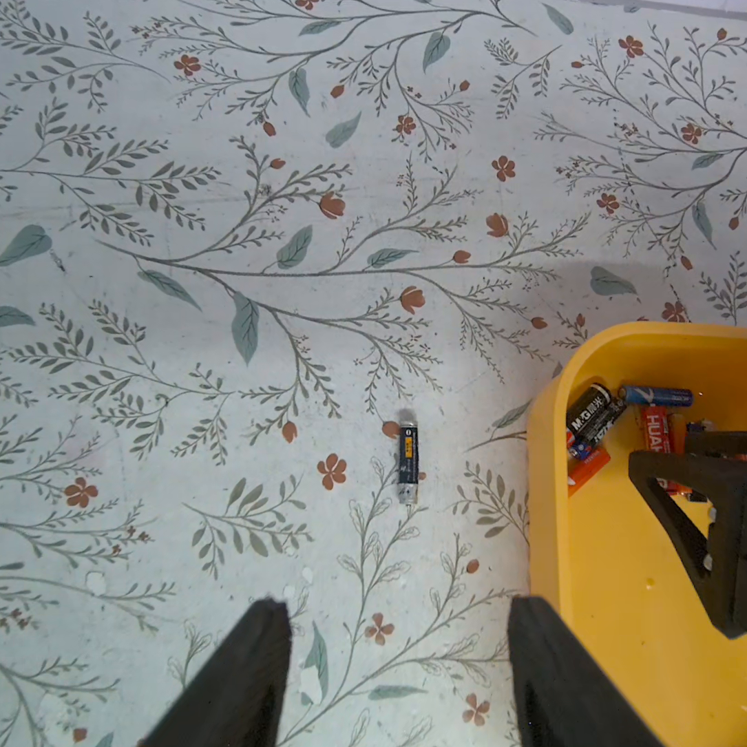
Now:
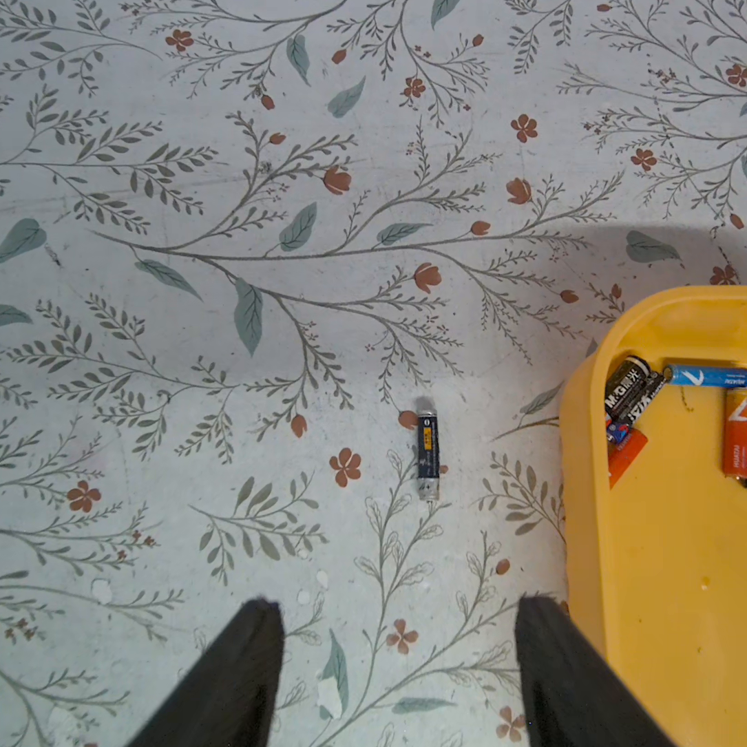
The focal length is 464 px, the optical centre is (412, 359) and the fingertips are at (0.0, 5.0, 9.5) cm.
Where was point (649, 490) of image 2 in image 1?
[604, 499]
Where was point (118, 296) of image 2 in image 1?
[120, 303]
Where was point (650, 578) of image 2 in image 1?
[603, 579]
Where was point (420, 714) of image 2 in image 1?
[394, 701]
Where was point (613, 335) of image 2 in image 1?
[577, 359]
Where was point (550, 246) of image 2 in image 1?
[523, 277]
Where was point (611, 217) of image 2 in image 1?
[578, 253]
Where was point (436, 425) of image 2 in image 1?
[416, 435]
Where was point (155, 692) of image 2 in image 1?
[145, 680]
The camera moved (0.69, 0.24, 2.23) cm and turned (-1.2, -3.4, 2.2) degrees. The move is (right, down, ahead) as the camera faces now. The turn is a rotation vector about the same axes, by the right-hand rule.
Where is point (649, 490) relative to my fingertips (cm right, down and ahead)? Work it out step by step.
In image 1: (604, 499)
Lens distortion: small
Corrected for the turn = (604, 499) rotated by (1.2, 3.4, -2.2) degrees = (641, 484)
Parallax in x = 641 - 649 = -8 px, too small to triangulate
Depth ≈ 23.2 cm
Right of the camera ≈ 11.9 cm
Down from the camera ≈ 6.1 cm
From the fingertips = (right, down, depth) - fingertips = (11.9, 6.1, 23.2) - (0.0, 5.0, 9.5) = (11.9, 1.1, 13.7) cm
Is that point where the fingertips would close? no
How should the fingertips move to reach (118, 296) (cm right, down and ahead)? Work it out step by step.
In image 1: (120, 303)
Lens distortion: small
Corrected for the turn = (120, 303) rotated by (1.2, 3.4, -2.2) degrees = (154, 306)
Parallax in x = 154 - 118 = 36 px
Pixels from centre = 154 - 412 = -258 px
Depth = (focal length · move right - pixels from centre · move ahead) / parallax = (464 · 0.69 - (-258) · 2.23) / 36 = (320.16 - (-575.34)) / 36 = 895.5 / 36 = 24.9 cm
Right of the camera ≈ -15.7 cm
Down from the camera ≈ -3.2 cm
From the fingertips = (right, down, depth) - fingertips = (-15.7, -3.2, 24.9) - (0.0, 5.0, 9.5) = (-15.7, -8.2, 15.4) cm
Is that point where the fingertips would close? no
